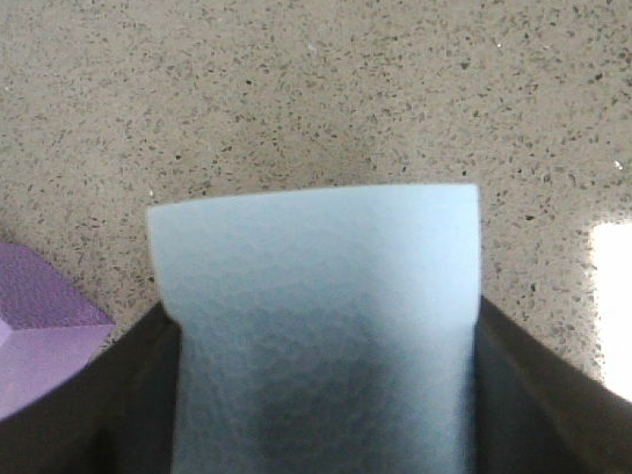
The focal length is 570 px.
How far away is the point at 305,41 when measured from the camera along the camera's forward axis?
247mm

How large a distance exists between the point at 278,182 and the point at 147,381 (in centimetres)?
16.0

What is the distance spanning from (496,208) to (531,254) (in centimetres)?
2.1

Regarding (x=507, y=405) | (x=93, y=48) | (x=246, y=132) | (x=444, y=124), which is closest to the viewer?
(x=507, y=405)

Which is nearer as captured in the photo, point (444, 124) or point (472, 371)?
point (472, 371)

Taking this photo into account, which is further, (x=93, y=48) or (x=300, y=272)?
(x=93, y=48)

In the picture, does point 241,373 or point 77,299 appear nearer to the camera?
point 241,373

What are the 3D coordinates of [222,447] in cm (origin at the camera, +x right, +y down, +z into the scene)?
(-1.6, 3.6, 10.1)

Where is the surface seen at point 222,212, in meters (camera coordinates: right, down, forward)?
(-0.016, -0.004, 0.097)

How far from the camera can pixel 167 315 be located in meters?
0.103

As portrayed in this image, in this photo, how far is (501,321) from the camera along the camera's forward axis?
0.102 metres

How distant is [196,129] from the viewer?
254 millimetres

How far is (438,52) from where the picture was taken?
0.762ft

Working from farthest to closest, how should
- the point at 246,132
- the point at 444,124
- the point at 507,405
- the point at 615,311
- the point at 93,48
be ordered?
the point at 93,48 > the point at 246,132 > the point at 444,124 > the point at 615,311 > the point at 507,405

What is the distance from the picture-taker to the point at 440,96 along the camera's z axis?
0.754 ft

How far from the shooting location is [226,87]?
9.97 inches

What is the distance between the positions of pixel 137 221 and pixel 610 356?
0.196 metres

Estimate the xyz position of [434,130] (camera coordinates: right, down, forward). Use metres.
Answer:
(0.048, -0.043, 0.229)

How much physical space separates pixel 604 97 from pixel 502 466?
17.4 centimetres

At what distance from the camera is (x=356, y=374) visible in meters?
0.096

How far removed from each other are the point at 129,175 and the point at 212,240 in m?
0.176

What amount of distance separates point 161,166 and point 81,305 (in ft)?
0.223

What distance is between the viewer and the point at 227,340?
10.0cm
